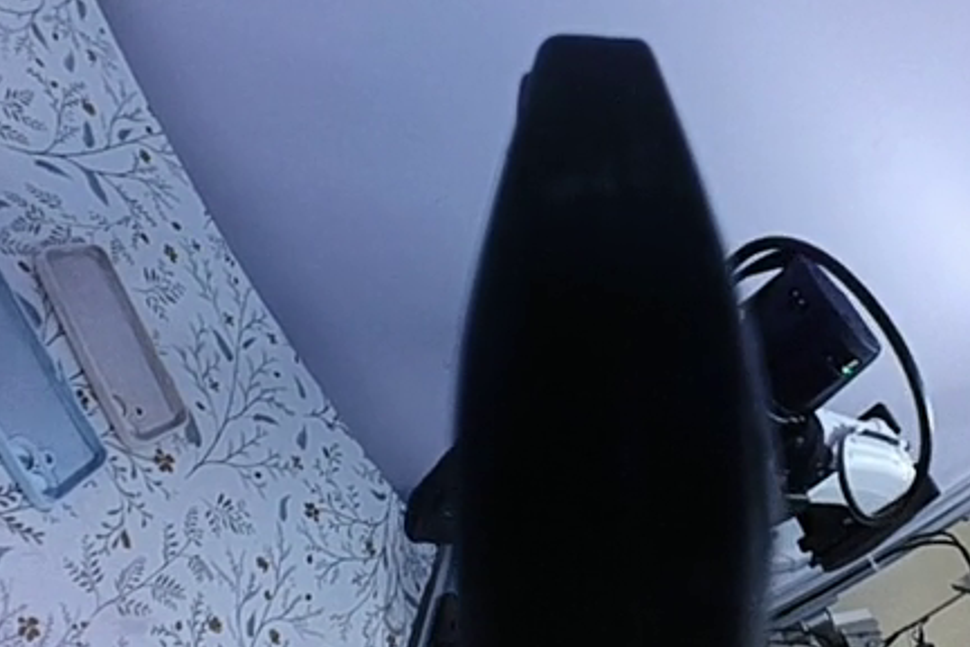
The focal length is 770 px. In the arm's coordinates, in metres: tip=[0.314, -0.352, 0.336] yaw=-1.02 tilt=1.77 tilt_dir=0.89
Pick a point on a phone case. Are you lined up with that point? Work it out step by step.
Phone case: at (1, 365)
Spot straight below the gripper: below the picture
Gap right in the picture ~ -0.145 m
Gap up in the picture ~ 0.250 m
Picture right, in the arm's axes = (cos(yaw), sin(yaw)) = (cos(-1.02), sin(-1.02)) = (0.523, -0.852)
Picture up, in the arm's axes = (-sin(yaw), cos(yaw)) = (0.852, 0.523)
Move = gap right * picture right + gap up * picture up = -0.145 * (0.523, -0.852) + 0.250 * (0.852, 0.523) = (0.137, 0.254) m
New position = tip + move = (0.314, -0.352) + (0.137, 0.254) = (0.451, -0.098) m
Length of the move = sqrt(0.137**2 + 0.254**2) = 0.289 m
Lined up (within 0.02 m)? 0.289 >= 0.02, so no
